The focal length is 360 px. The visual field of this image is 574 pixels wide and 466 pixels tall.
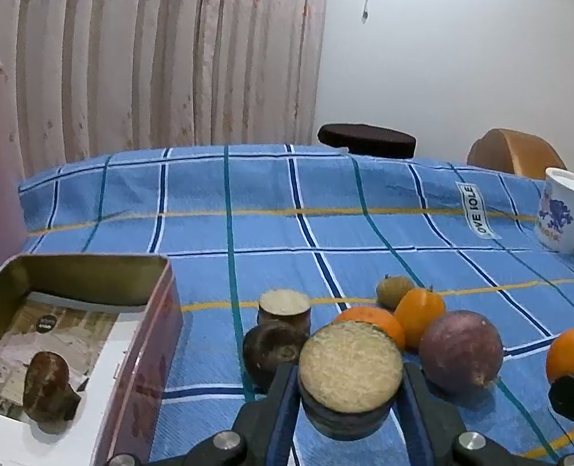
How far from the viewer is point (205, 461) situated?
0.221ft

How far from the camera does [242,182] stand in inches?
16.15

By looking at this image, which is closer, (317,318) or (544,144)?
(317,318)

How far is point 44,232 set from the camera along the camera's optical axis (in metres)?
0.358

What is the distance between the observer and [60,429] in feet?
0.475

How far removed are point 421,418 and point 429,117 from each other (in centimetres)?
262.7

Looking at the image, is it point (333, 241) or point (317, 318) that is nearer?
point (317, 318)

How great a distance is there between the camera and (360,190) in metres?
0.417

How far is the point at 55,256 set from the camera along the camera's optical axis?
0.226 metres

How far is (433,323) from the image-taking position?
18.4 centimetres

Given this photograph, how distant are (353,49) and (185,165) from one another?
2398mm

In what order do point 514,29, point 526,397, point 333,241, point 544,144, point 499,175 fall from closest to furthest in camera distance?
point 526,397 < point 333,241 < point 499,175 < point 544,144 < point 514,29

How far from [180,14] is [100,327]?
1347 mm

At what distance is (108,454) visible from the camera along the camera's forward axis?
0.104 m

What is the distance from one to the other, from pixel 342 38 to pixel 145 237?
2.517 m

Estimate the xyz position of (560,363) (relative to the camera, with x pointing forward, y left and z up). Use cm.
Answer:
(10.9, -11.3, -5.2)

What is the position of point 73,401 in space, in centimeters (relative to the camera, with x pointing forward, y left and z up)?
(16.1, 12.7, -8.8)

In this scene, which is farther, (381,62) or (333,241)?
(381,62)

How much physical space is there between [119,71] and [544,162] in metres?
1.647

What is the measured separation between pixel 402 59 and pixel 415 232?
2361mm

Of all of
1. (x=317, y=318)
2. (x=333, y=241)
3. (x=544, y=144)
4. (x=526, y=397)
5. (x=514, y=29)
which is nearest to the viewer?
(x=526, y=397)

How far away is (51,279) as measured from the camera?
23.5 centimetres

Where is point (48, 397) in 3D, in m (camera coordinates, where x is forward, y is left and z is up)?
(0.141, 0.129, -0.077)
